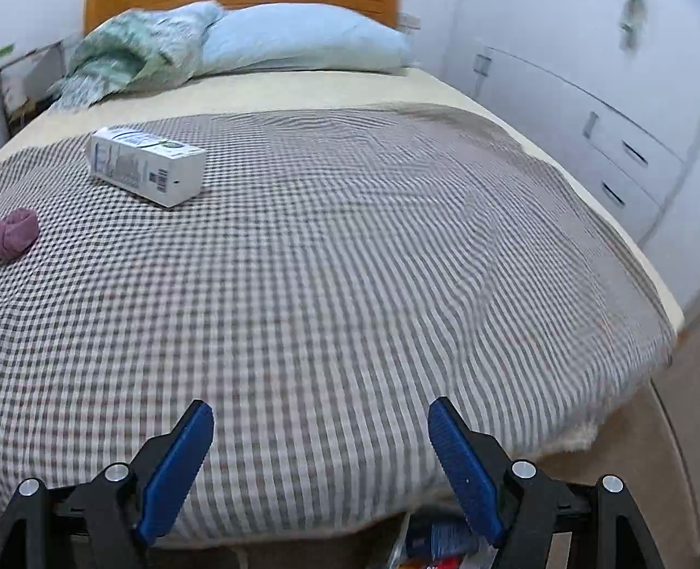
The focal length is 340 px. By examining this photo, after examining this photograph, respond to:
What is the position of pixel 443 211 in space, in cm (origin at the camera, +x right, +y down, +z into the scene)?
(13.9, -10.9, 48.4)

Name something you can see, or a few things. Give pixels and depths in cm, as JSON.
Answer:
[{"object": "bed", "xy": [325, 279], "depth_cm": 34.5}]

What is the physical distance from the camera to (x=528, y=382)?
0.976 ft

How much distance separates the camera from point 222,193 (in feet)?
1.41

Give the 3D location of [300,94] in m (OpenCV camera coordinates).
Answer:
(-0.130, -0.548, 0.852)

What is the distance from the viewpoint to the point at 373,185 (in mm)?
501

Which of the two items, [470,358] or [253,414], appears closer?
[253,414]

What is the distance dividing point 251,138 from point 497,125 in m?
0.67

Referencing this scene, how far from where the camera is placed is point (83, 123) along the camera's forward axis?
65.5 centimetres

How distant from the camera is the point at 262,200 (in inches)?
17.01

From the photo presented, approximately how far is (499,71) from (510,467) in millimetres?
2014

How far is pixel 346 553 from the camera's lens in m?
0.51

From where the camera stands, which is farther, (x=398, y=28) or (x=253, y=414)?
(x=398, y=28)

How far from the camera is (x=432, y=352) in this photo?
30.4 centimetres

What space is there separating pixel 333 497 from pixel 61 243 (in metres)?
0.44

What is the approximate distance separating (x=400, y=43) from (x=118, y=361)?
4.788ft

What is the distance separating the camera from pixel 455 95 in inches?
44.56

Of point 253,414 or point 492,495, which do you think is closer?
point 492,495
